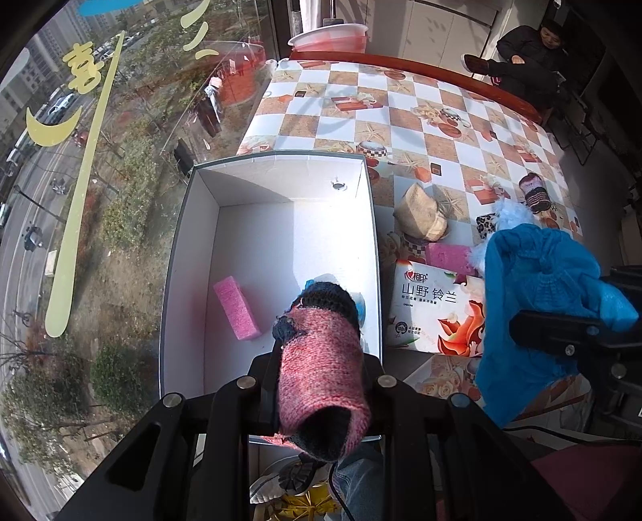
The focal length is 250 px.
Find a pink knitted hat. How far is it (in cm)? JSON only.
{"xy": [311, 414], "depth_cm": 6.1}
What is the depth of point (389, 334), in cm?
23.0
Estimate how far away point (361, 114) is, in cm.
39.1
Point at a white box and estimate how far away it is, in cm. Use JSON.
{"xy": [266, 219], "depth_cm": 33.2}
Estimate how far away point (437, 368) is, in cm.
27.2
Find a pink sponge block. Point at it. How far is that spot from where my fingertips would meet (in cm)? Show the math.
Where the fingertips would meet: at (314, 337), depth ≈ 13.1 cm
Pink sponge block: at (228, 291), depth ≈ 25.9 cm
Ahead = object depth - fingertip depth = 25.9 - 13.1 = 12.8 cm
Right of the fingertips ≈ -9.4 cm
Down from the fingertips ≈ -1.4 cm
Distance = √(ahead² + right² + down²) = √(12.8² + (-9.4)² + (-1.4)²) = 15.9 cm
